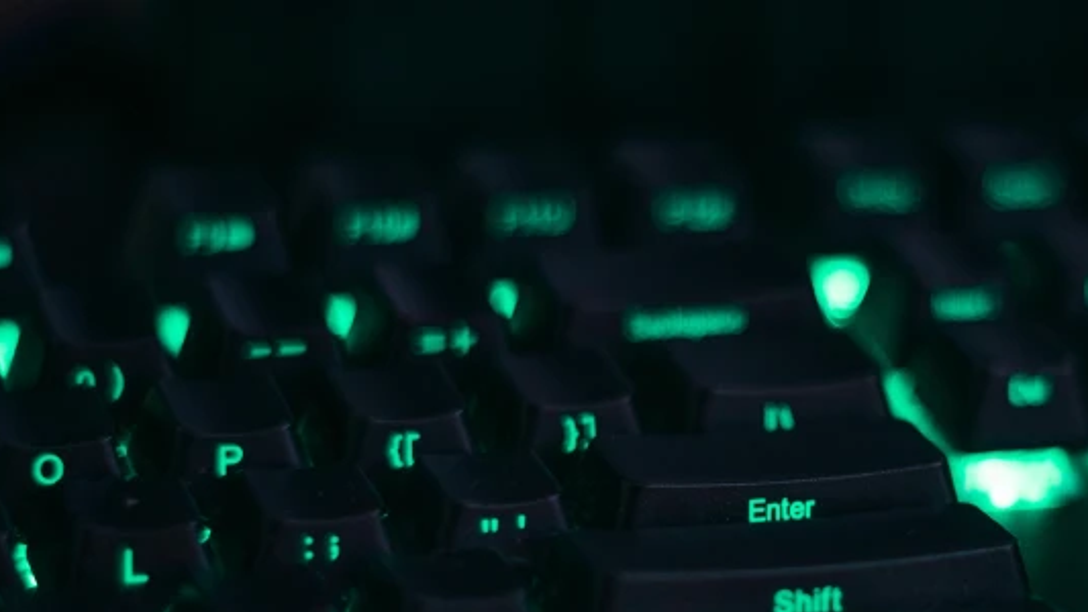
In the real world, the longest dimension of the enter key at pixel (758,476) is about four centimetres.
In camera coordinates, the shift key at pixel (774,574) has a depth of twenty-eight centimetres.
